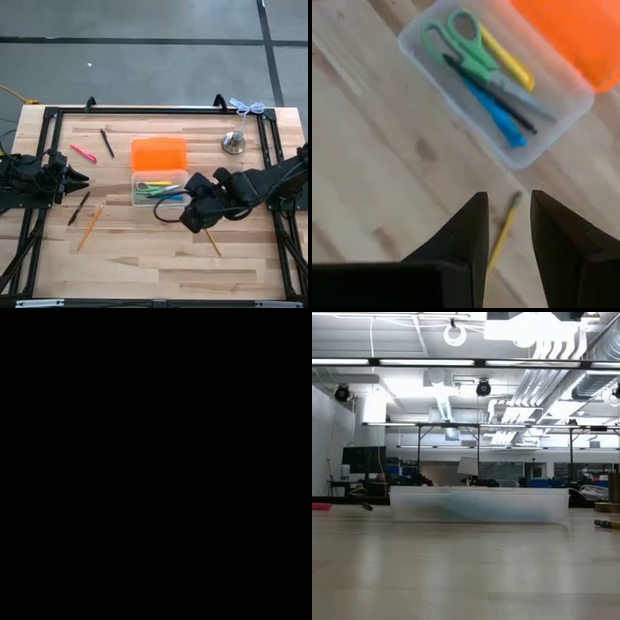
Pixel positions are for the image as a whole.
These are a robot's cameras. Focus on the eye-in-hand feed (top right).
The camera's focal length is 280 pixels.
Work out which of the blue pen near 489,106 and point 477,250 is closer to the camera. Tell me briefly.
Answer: Should be point 477,250.
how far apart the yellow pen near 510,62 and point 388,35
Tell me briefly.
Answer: 16.3 centimeters
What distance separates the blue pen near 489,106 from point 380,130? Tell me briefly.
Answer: Approximately 13.9 centimeters.
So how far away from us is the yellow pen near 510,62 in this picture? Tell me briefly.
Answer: It's about 33.9 centimeters away.
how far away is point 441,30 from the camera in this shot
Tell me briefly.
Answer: It's roughly 33.5 centimeters from the lens.
